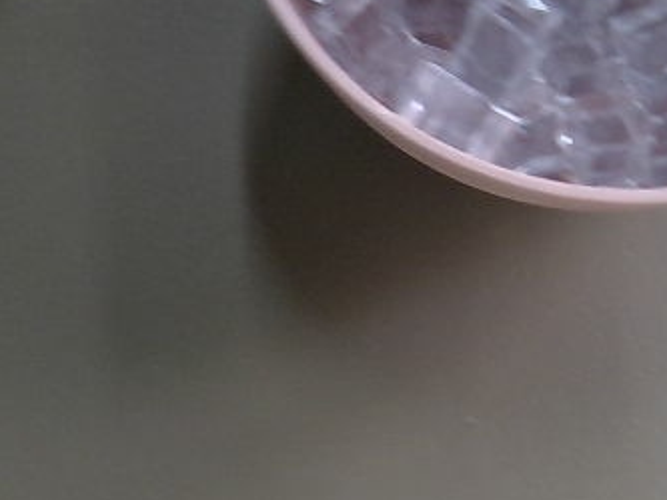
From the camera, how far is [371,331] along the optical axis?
310mm

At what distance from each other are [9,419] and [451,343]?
14.7 cm

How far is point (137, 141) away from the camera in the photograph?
32.9 cm

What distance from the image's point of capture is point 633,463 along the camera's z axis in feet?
0.971

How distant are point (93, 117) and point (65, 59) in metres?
0.023

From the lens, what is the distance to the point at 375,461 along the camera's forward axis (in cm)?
30.1

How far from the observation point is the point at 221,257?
319 millimetres

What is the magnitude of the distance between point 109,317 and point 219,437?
0.179 ft

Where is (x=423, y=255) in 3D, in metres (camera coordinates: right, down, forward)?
(0.031, 0.002, 0.315)

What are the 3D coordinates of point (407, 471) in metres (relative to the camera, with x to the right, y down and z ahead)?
(0.024, 0.073, 0.300)

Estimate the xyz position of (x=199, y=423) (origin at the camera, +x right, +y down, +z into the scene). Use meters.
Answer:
(-0.044, 0.057, 0.307)

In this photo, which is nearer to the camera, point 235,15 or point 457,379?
point 457,379

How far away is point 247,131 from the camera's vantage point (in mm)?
328

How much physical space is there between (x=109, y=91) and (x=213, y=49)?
0.038 metres

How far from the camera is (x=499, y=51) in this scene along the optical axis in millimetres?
268

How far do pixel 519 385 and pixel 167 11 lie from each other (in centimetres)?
17.8

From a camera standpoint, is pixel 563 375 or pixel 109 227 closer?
pixel 563 375

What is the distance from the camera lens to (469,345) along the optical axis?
0.307 meters

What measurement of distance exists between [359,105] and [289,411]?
125 millimetres

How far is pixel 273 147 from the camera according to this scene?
326 millimetres

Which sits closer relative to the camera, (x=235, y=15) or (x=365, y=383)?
(x=365, y=383)
